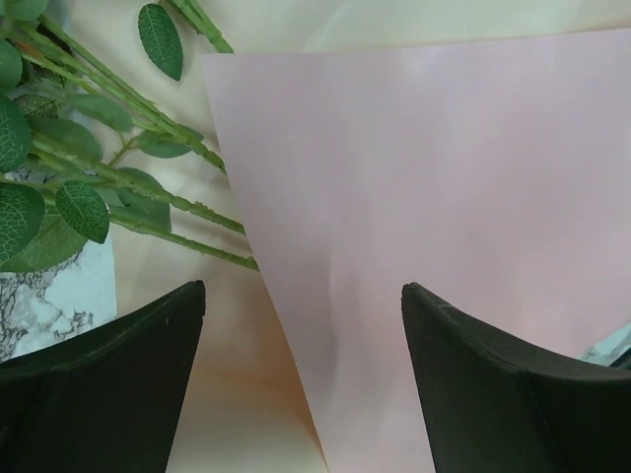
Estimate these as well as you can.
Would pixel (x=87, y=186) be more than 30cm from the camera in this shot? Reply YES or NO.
NO.
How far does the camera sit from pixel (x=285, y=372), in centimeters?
27.4cm.
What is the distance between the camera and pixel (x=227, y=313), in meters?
0.250m.
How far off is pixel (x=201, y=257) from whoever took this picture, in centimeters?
23.1cm.
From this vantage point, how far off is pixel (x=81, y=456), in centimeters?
7.3cm.
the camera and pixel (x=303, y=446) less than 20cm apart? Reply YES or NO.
NO.
